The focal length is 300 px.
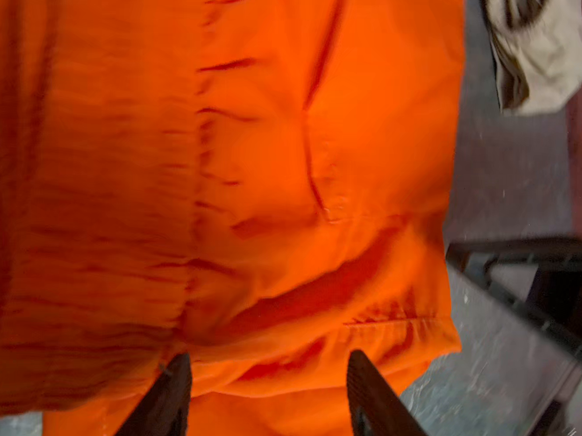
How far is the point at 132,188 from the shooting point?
0.338ft

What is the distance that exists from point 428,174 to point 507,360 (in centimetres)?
28.2

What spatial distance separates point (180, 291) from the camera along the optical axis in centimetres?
11.2

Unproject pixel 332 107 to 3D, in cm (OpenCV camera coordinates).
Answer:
(2.2, -5.8, 16.4)

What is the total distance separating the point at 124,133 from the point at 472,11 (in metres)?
0.38

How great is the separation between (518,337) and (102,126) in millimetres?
484

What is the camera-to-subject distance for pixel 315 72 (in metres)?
0.15

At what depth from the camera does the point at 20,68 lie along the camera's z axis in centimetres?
8.6

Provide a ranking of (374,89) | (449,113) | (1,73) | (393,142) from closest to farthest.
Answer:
(1,73)
(374,89)
(393,142)
(449,113)

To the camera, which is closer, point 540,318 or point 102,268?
point 102,268

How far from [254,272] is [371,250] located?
0.275 ft

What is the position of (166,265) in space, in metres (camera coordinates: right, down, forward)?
(-0.047, 0.016, 0.110)

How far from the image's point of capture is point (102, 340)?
0.10m

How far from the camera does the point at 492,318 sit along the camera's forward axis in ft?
1.16

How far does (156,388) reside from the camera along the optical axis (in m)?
0.08

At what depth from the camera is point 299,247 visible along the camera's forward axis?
14.6 cm

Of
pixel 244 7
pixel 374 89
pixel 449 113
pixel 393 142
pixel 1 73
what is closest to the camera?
pixel 1 73

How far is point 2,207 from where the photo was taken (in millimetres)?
90

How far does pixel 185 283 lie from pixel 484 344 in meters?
0.35

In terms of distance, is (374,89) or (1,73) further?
(374,89)

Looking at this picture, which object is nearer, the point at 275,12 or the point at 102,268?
the point at 102,268

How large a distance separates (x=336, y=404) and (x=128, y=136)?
0.16m

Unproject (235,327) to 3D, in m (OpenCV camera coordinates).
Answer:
(-0.023, 0.041, 0.122)
